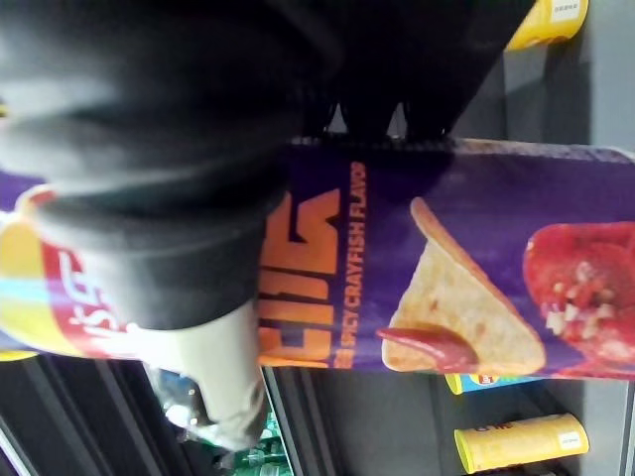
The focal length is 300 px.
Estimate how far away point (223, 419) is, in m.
0.074
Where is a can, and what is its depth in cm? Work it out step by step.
Position in the image: (523, 441)
Endpoints: (458, 452), (583, 430)
Apparent size = √((583 - 458)² + (452 - 430)²) = 127 px
True size ≈ 20.4 cm
Distance from the camera = focal length × true size / apparent size = 300 × 20.4 / 127 = 48.2 cm
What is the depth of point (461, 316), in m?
0.079
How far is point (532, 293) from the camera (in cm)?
7.7
